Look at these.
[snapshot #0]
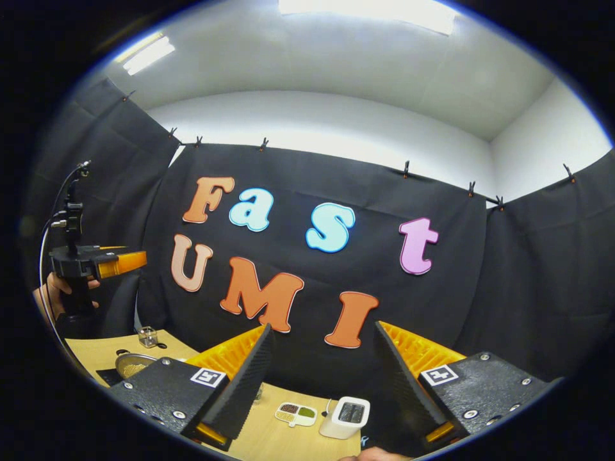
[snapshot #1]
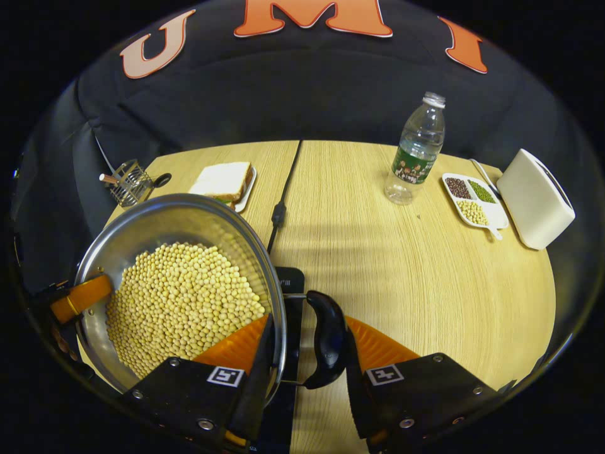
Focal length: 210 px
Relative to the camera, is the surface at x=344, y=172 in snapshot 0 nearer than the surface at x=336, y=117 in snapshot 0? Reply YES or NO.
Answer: YES
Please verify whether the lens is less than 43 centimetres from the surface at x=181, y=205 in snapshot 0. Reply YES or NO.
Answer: NO
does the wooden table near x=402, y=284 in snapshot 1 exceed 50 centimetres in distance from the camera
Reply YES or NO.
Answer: NO
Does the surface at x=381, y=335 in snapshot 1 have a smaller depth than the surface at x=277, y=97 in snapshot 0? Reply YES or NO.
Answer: YES
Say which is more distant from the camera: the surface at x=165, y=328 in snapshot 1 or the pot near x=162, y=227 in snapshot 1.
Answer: The pot near x=162, y=227 in snapshot 1
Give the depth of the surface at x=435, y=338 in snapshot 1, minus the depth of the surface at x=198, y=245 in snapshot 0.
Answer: -74.0 centimetres
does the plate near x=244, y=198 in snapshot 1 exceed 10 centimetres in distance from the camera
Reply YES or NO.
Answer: YES
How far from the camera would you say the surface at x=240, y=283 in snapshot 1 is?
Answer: 18.4 centimetres
